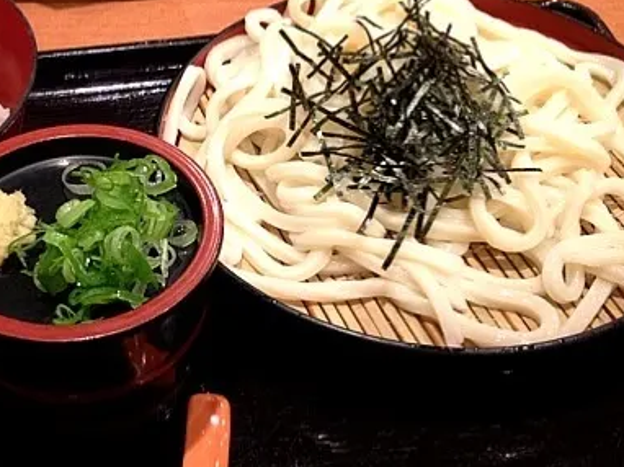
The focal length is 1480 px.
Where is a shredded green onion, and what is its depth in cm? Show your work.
Position in the image: (108, 239)
Opposite edges: (48, 294), (173, 173)
Span in pixels = √((173 − 48)² + (294 − 173)²) = 174 px
True span ≈ 5.8 cm
Depth = focal length × true span / span in pixels = 1480 × 5.8 / 174 = 49.3 cm
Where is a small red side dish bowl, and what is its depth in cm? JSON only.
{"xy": [26, 311], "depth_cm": 49.0}
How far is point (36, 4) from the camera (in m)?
0.756
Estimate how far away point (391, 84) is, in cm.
59.6
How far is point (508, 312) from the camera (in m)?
0.552
